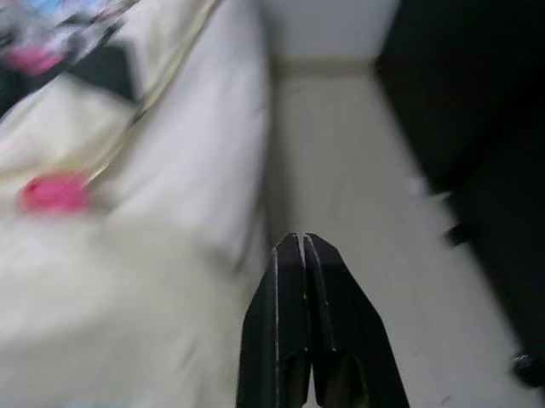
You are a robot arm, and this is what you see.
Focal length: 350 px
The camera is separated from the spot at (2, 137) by 0.249 m.
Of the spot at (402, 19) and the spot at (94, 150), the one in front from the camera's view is the spot at (94, 150).
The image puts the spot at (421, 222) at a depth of 0.840 m.
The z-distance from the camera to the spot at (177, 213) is 0.265 m.
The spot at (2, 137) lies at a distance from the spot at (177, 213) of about 0.136 m.
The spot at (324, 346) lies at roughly 0.068 m from the camera.
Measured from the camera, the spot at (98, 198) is 0.272 m away.
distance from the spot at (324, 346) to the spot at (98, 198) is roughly 0.254 m
